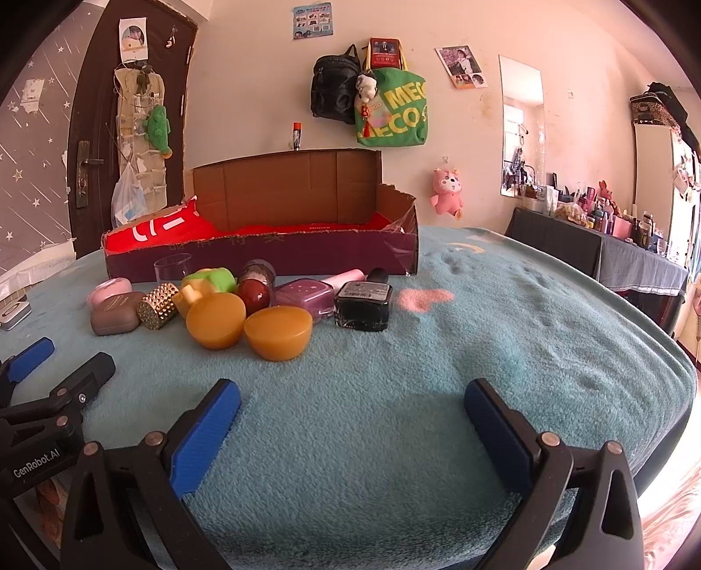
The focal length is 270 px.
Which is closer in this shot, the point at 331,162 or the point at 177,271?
the point at 177,271

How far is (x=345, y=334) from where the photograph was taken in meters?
0.16

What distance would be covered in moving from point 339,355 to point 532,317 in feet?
0.49

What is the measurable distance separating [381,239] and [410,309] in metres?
0.07

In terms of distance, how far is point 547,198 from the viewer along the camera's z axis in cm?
109.0

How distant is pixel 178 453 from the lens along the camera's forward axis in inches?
2.09

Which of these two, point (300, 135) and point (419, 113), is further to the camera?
point (300, 135)

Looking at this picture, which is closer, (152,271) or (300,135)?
(152,271)

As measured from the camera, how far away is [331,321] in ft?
0.56

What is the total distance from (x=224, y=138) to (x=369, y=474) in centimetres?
154.8

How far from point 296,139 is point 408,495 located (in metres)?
1.28

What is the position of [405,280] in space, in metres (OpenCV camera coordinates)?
(0.049, -0.004, 0.240)

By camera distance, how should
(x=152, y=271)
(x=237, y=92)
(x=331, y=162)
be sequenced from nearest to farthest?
(x=152, y=271) < (x=331, y=162) < (x=237, y=92)

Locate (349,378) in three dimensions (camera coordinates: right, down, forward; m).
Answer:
(0.000, 0.043, 0.119)

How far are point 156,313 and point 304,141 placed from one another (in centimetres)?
127.1

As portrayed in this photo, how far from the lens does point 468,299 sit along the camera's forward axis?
0.658 ft

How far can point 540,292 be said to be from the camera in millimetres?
205

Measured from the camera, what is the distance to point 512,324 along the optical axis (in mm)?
162

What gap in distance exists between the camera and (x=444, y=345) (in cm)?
14.3

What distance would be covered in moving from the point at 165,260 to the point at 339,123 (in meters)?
1.21

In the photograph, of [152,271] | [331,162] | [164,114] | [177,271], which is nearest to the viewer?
[177,271]

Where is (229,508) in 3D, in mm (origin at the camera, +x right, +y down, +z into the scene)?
(-38, 68, 56)

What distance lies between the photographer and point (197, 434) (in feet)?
0.21
